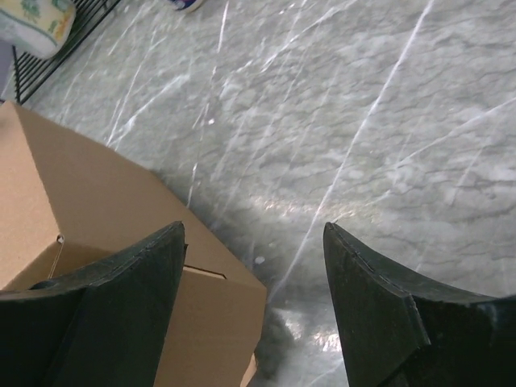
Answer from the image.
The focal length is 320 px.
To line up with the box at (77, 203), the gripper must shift left.
